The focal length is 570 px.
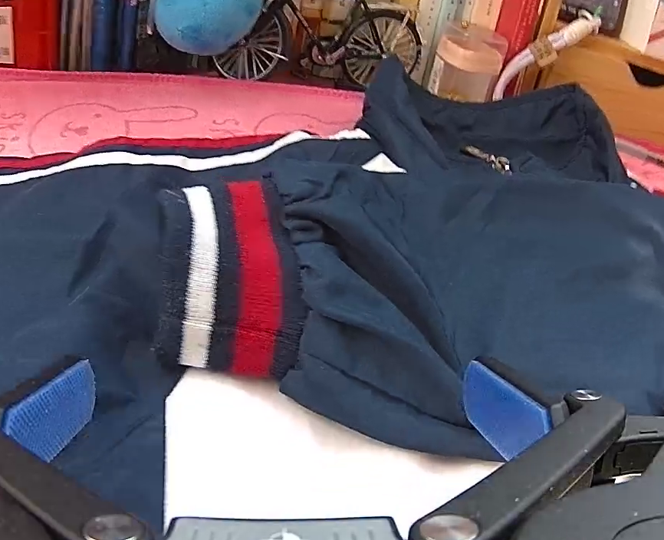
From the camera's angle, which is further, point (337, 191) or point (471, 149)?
point (471, 149)

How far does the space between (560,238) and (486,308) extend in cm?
7.0

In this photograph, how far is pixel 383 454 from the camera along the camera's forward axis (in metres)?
0.17

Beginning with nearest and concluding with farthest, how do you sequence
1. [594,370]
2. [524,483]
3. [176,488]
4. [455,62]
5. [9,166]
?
[524,483]
[176,488]
[594,370]
[9,166]
[455,62]

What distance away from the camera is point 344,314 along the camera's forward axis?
0.18 m

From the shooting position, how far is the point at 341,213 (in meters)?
0.21

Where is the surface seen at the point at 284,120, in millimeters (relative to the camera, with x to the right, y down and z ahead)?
(-30, -96, 360)

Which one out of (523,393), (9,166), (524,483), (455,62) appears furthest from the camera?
(455,62)

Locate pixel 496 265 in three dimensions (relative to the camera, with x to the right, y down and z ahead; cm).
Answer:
(7.2, -0.1, 24.5)

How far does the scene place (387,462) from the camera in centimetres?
17.1

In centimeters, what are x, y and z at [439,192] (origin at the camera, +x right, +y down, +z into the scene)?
(5.2, -3.7, 27.2)

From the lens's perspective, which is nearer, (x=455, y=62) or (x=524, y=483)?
(x=524, y=483)

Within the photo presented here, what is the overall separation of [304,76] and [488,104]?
140 millimetres

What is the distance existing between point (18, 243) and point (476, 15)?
38.7cm

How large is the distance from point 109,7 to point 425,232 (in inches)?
10.49

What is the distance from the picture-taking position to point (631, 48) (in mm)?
427

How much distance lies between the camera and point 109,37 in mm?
351

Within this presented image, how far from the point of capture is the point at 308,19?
39.8cm

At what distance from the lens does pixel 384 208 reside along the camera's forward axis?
23.5cm

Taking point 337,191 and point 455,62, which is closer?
point 337,191

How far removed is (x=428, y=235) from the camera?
0.806ft

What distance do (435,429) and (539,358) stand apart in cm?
7.0

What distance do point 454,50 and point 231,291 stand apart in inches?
12.41
